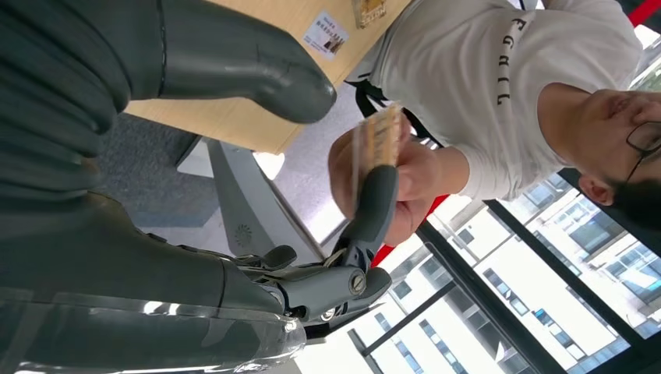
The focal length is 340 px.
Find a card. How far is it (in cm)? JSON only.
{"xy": [324, 37], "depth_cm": 53.1}
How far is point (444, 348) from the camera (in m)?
3.280
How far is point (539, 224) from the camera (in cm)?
312.5
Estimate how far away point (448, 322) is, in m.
3.304
